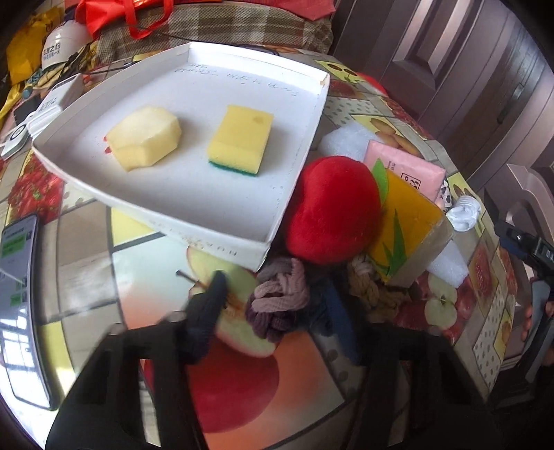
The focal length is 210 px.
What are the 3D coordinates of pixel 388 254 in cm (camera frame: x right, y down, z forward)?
(6.6, 1.6, 11.0)

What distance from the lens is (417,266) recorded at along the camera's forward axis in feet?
0.34

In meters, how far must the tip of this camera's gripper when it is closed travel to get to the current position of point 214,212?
0.06

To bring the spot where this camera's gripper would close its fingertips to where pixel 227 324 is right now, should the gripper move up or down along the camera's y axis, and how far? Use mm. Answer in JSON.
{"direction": "down", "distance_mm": 22}

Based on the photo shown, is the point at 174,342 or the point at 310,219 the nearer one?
the point at 174,342

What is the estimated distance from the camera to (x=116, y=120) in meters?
0.17

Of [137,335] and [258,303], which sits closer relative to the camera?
[137,335]

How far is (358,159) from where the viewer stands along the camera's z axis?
0.629ft

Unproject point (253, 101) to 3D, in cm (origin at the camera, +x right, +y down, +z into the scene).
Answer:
(-2.4, -15.1, 22.6)

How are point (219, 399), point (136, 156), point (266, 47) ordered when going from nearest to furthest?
point (219, 399), point (136, 156), point (266, 47)

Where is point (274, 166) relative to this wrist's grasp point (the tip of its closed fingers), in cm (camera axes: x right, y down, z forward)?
(0.0, -8.6, 4.6)

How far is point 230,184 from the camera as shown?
0.16 meters

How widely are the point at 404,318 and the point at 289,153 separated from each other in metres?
0.18

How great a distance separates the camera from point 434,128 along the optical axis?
0.50 meters

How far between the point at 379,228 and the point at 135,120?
0.21 meters

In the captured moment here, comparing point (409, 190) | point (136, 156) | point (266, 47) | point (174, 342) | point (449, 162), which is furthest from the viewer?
point (266, 47)

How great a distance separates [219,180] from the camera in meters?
0.16

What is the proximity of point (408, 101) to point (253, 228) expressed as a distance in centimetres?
78.7

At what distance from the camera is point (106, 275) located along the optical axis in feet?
0.34

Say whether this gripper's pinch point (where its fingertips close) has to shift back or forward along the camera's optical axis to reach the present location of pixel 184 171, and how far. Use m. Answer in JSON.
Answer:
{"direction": "forward", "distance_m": 0.022}

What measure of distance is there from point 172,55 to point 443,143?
2.454 ft

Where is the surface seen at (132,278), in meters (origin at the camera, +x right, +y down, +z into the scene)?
(-0.088, 0.033, 0.109)

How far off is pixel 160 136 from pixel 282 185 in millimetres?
103

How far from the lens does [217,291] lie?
0.303ft

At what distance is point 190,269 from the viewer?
4.84 inches

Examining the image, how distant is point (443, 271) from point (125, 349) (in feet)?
0.69

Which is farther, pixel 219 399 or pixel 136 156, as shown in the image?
pixel 136 156
